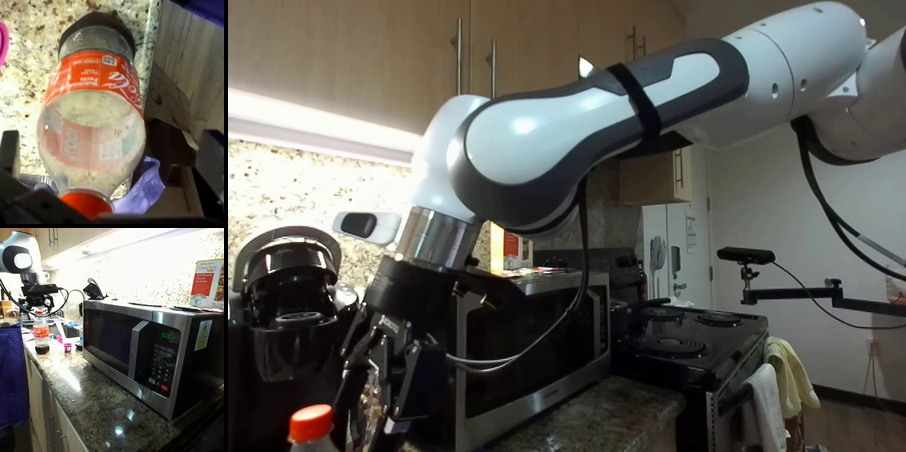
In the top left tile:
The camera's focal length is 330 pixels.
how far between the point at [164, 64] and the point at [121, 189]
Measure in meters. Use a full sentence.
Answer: The distance separating the point at [164, 64] and the point at [121, 189] is roughly 0.994m.
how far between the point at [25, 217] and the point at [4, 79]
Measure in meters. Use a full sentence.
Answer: The distance separating the point at [25, 217] and the point at [4, 79] is roughly 0.312m.
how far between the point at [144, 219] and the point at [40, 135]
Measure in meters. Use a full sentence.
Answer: The distance separating the point at [144, 219] and the point at [40, 135] is roughly 0.123m.
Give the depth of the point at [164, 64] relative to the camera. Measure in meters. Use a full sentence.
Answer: The scene depth at the point at [164, 64] is 1.411m.
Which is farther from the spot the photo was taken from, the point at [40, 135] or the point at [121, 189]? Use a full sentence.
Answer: Given the point at [40, 135] and the point at [121, 189], the farther one from the lens is the point at [121, 189].
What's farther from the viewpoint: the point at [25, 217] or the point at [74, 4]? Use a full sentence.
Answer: Of the two, the point at [25, 217] and the point at [74, 4], the farther is the point at [74, 4].
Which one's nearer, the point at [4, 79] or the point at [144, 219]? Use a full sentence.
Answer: Out of the point at [4, 79] and the point at [144, 219], closest to the camera is the point at [144, 219].
